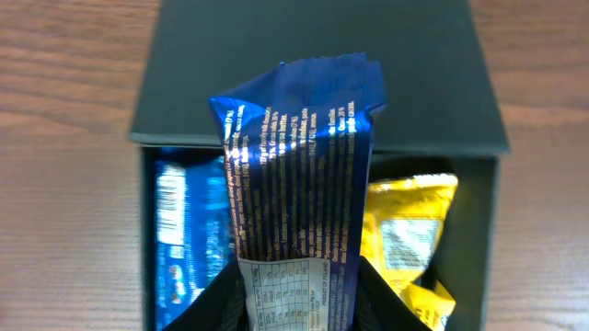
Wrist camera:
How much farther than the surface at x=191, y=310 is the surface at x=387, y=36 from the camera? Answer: Approx. 119 millimetres.
